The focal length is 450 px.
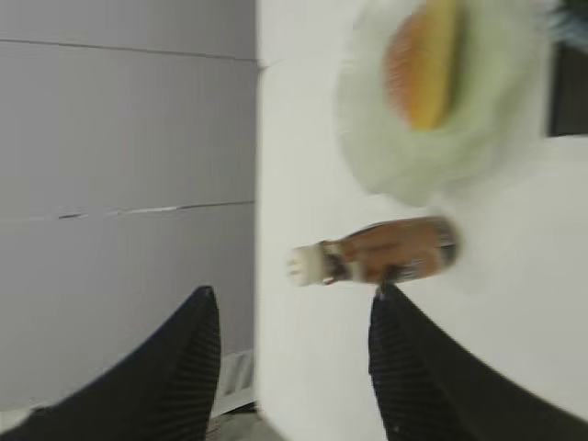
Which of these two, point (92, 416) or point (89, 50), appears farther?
point (89, 50)

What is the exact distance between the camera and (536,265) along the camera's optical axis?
14.16 inches

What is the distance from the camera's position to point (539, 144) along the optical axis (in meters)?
0.354

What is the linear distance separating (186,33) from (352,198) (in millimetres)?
801

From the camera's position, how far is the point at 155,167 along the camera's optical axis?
119.6cm

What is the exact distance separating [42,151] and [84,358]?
0.517m

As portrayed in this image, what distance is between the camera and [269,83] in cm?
69.4

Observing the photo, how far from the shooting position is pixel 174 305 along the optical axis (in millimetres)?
1269

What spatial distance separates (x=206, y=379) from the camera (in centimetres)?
10.3

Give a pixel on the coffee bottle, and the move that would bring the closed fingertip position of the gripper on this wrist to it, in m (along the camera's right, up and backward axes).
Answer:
[386, 258], offset (0.080, -0.022, -0.270)

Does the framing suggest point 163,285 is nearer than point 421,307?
No

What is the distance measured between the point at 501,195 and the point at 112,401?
37.4cm

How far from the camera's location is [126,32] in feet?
3.516

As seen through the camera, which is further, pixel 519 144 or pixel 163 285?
pixel 163 285

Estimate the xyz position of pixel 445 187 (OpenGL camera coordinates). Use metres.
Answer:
(0.141, 0.015, -0.428)

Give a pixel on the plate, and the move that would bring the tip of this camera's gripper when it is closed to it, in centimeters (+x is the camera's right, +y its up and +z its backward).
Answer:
(432,138), offset (13.2, 8.8, -31.4)

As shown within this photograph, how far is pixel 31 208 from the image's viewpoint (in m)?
1.095

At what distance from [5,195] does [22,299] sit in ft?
0.814

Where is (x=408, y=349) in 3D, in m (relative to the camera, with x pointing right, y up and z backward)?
(0.022, -0.028, -0.087)
